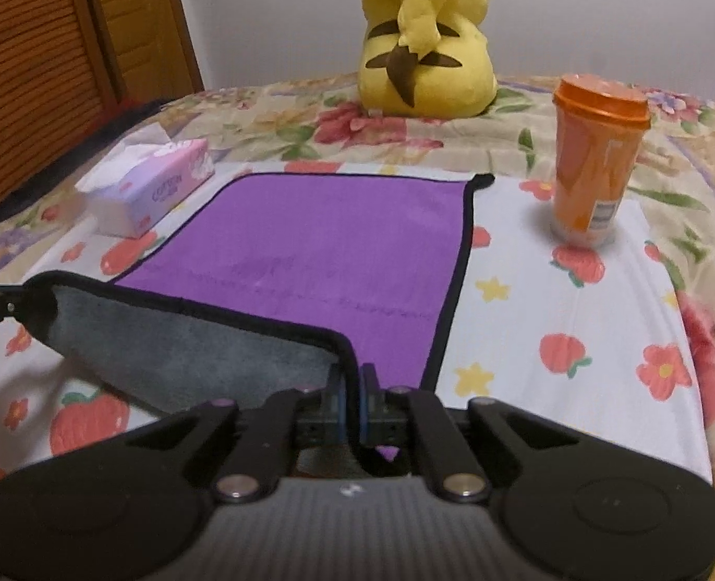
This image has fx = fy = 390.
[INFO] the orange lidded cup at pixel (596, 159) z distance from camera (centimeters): 22.9
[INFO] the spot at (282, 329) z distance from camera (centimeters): 14.7
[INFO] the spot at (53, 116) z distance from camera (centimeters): 62.2
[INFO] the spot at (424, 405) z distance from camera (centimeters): 9.1
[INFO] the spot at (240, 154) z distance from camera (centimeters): 57.6
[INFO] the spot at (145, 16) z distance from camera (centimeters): 120.9
